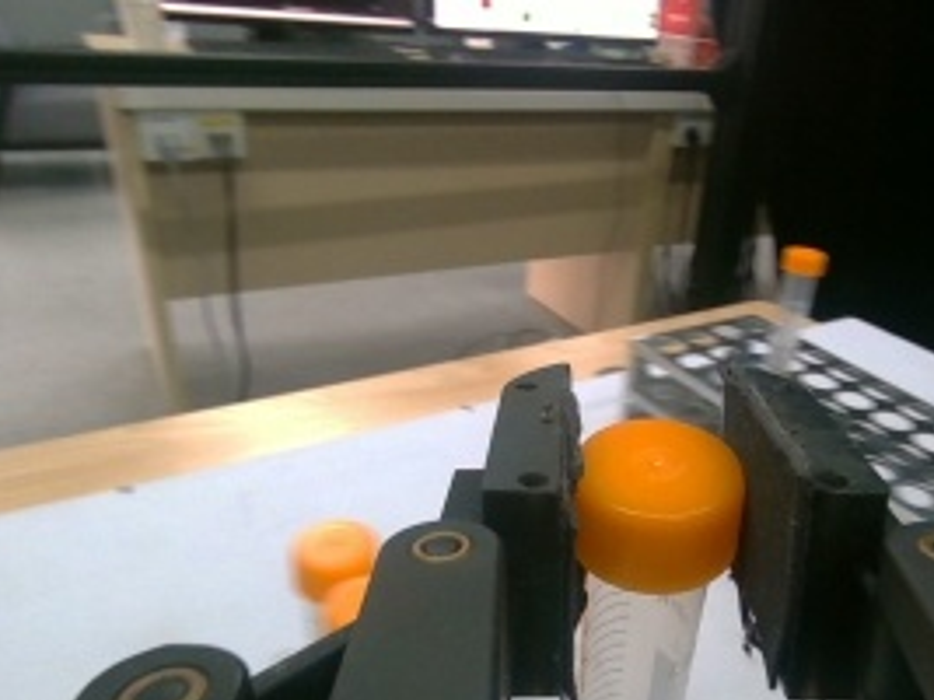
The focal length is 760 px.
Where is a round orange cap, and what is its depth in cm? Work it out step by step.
Location: (337, 551)
Endpoints: (296, 573), (373, 532)
Apparent span = sqrt((373 - 296)^2 + (573 - 532)^2) = 87 px
Physical span: about 2.1 cm
Depth = focal length * physical span / apparent span = 760 * 2.1 / 87 = 18.3 cm
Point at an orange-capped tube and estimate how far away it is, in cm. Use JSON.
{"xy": [659, 495], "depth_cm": 8.9}
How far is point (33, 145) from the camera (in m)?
3.15
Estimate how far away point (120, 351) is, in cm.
198.7
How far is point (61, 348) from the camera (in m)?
1.99
